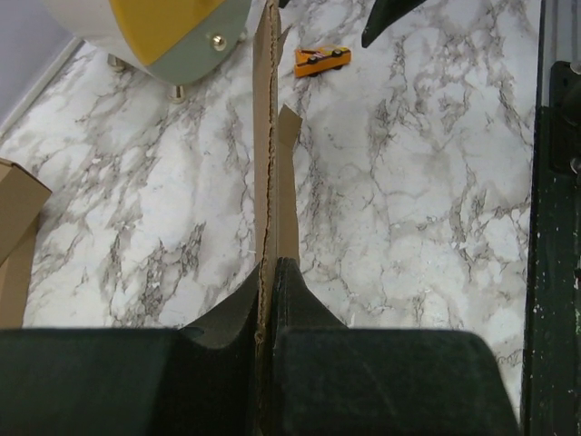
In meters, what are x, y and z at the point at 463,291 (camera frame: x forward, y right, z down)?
(0.392, 0.188, 0.076)

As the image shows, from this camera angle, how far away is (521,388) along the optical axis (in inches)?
13.78

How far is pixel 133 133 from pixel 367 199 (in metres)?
0.335

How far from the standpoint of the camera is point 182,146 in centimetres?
48.5

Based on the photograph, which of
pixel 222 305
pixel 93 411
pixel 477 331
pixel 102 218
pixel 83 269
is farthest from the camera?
pixel 102 218

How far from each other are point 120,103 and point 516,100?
0.576 metres

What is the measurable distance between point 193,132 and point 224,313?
45.1 centimetres

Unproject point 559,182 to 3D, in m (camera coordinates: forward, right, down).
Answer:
(0.447, 0.338, -0.052)

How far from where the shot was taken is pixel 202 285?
402mm

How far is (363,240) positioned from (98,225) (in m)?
0.325

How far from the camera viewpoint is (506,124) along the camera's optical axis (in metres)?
0.487

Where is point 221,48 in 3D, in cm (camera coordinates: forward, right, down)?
(48.9, -10.1, -24.1)

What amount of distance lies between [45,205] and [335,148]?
1.257 ft

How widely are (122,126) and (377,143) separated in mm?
360

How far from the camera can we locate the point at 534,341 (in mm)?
368

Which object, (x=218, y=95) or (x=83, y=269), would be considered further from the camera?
(x=218, y=95)

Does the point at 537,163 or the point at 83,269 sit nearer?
the point at 83,269

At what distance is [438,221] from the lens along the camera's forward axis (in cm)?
42.9

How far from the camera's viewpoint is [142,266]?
414 mm

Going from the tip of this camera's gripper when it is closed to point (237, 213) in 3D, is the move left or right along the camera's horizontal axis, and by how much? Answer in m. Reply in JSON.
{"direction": "left", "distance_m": 0.062}

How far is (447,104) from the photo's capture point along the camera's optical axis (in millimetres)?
505

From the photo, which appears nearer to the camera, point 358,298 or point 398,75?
point 358,298

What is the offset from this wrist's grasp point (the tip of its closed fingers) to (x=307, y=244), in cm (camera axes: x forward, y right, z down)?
(27.2, 2.3, 0.7)

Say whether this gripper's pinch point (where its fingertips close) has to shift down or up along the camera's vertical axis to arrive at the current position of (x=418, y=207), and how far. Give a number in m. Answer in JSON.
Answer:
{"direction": "up", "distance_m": 0.037}

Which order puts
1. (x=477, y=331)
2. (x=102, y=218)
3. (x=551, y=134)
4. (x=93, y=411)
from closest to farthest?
(x=93, y=411) → (x=477, y=331) → (x=102, y=218) → (x=551, y=134)

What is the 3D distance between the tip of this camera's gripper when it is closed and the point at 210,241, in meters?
0.291

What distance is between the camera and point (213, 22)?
1.538ft
